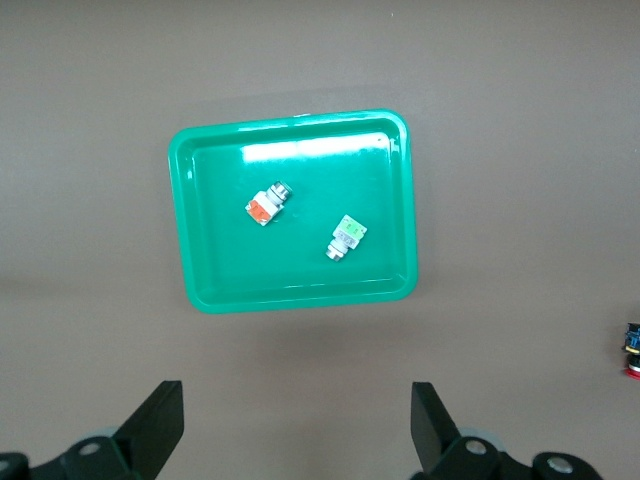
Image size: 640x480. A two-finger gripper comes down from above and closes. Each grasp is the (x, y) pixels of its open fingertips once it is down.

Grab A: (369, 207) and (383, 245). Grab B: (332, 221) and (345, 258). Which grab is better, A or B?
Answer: B

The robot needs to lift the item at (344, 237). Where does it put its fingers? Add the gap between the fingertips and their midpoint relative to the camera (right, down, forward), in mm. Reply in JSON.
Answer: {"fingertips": [[327, 227], [360, 249]], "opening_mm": 57, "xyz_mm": [30, -8, 561]}

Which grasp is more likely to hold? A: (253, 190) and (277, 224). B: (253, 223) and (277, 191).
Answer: A

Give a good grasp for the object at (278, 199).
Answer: [[256, 187], [286, 214]]

